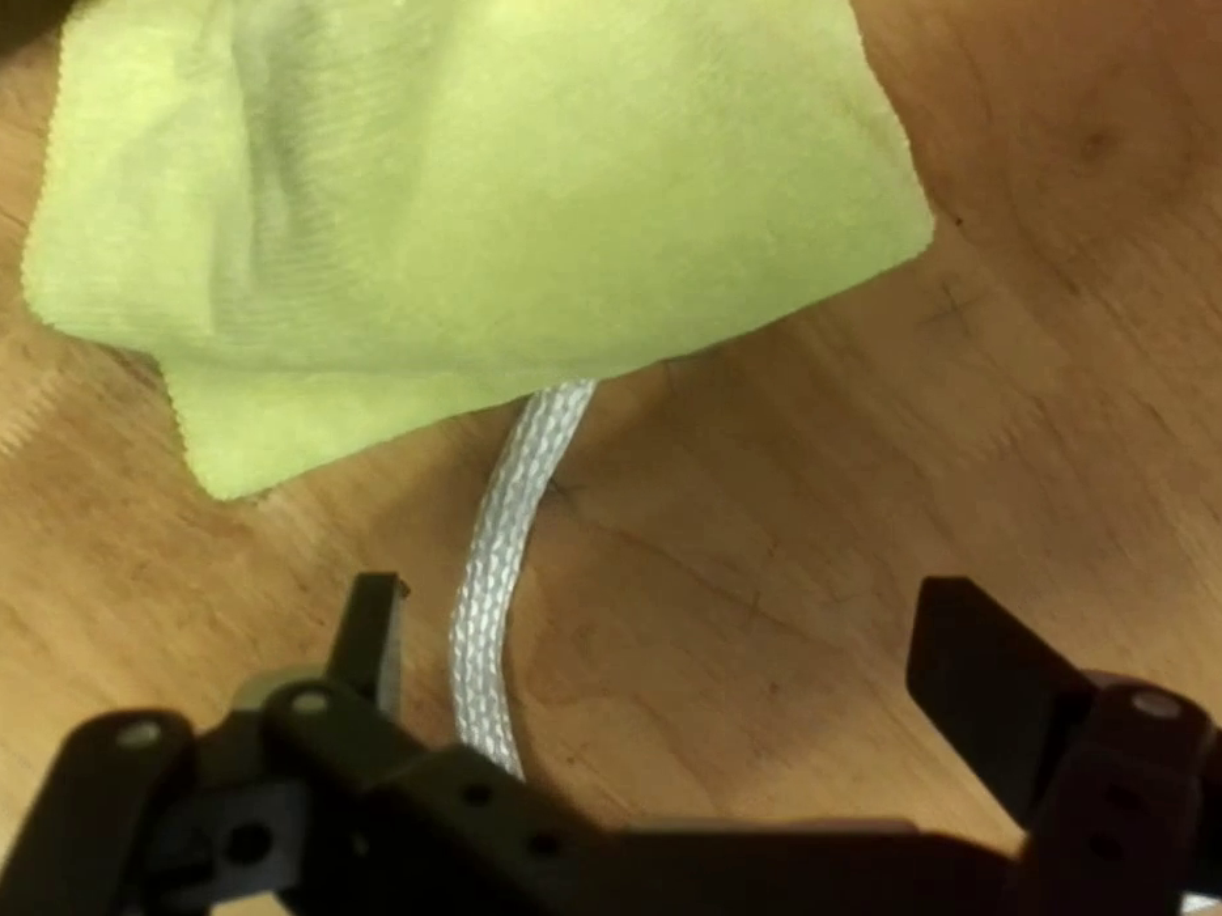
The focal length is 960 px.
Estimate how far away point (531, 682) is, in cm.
24.4
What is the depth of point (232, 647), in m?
0.24
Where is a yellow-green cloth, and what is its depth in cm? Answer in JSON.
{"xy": [412, 207], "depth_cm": 14.6}
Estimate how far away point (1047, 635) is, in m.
0.24
